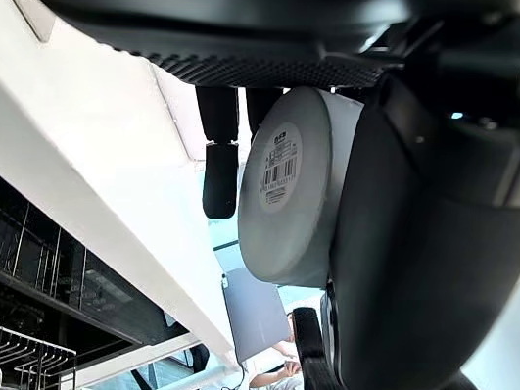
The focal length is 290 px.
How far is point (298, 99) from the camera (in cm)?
9.4
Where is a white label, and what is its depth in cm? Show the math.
Pixel: (284, 148)
Edge pixels: (273, 211), (288, 122)
Apparent span = sqrt((288 - 273)^2 + (211 - 122)^2) = 90 px
Physical span ≈ 2.9 cm
Depth = focal length * physical span / apparent span = 290 * 2.9 / 90 = 9.3 cm
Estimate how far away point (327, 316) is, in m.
0.076
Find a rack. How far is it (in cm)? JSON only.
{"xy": [31, 368], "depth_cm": 47.4}
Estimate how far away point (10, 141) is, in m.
0.169
